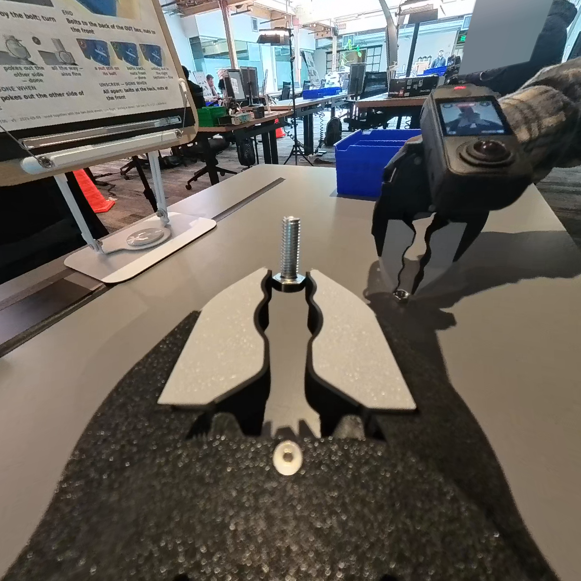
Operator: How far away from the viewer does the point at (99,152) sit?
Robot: It's 308 millimeters away.
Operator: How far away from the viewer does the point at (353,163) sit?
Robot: It's 514 millimeters away.
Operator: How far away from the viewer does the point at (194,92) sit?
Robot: It's 2805 millimeters away.
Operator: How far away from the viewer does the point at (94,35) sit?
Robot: It's 300 millimeters away.
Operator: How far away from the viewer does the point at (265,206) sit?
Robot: It's 548 millimeters away.
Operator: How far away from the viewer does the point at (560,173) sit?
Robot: It's 2706 millimeters away.
